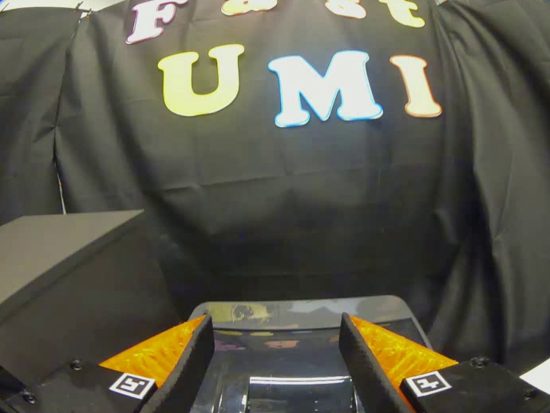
distance camera the point at (243, 192)
(Unit: m)
=> 0.858
Along the viewing direction, how far away is the point at (155, 113) in m?
=> 0.820
Tell me how far into the scene the point at (259, 222) sits, measured from the camera. (Unit: m)
=> 0.869
Could you estimate how far the point at (236, 257) is from the camera in m?
=> 0.900
What is the depth value of the point at (358, 290) in m?
=> 0.910
Work out how far the point at (169, 237) is from the camera's viewpoint. (Unit: m)
=> 0.901
